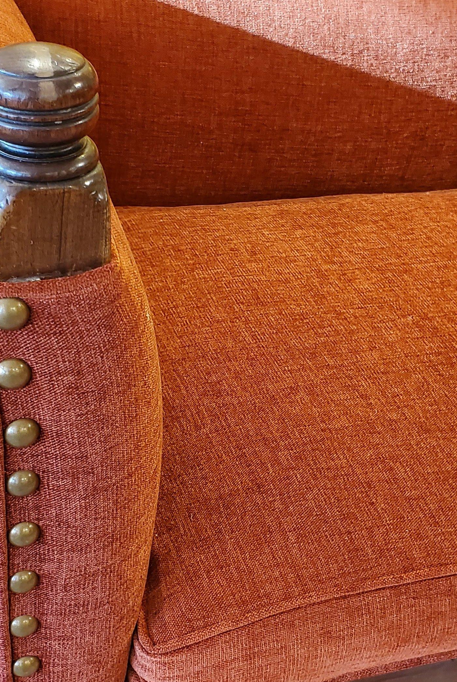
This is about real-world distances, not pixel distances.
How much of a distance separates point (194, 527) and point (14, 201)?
0.30 meters

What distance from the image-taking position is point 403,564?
0.72 m

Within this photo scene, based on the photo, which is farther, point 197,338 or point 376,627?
point 197,338

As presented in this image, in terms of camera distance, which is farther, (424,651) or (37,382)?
(424,651)

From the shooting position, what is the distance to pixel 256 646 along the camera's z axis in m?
0.68

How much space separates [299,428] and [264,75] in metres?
0.50

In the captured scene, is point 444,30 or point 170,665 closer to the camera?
point 170,665

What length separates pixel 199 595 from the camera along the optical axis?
0.67 metres

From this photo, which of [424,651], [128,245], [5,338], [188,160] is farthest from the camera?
[188,160]

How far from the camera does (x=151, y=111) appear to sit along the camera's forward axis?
3.67 ft

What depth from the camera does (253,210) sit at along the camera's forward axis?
111 centimetres

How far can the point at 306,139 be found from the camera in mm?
1176

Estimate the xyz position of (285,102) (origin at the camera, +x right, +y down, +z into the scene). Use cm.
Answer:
(6, -27, 115)

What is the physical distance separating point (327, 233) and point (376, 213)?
8 cm

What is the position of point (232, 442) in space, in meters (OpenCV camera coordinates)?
(0.00, 0.08, 0.77)

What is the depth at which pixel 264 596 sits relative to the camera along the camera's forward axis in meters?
0.68

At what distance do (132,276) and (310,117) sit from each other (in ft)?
2.12

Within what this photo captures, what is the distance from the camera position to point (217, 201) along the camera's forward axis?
1.19 meters

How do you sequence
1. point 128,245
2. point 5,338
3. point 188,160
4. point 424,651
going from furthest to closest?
point 188,160 → point 424,651 → point 128,245 → point 5,338

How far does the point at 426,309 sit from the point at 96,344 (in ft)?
1.61

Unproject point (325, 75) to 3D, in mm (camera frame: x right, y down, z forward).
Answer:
(109, -297, 1157)

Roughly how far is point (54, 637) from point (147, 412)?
0.58ft

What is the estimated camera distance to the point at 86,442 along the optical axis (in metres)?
0.56
